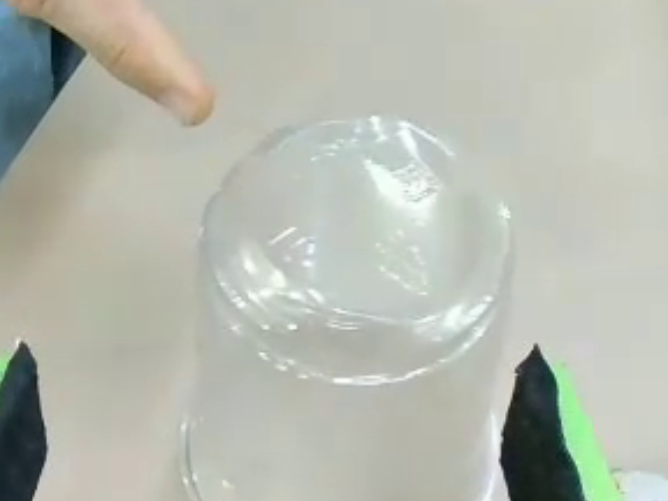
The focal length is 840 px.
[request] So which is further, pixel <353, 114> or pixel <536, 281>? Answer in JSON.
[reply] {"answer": "pixel <353, 114>"}
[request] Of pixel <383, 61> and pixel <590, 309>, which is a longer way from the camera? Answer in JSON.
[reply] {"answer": "pixel <383, 61>"}
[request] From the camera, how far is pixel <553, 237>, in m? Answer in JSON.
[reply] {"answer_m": 0.31}
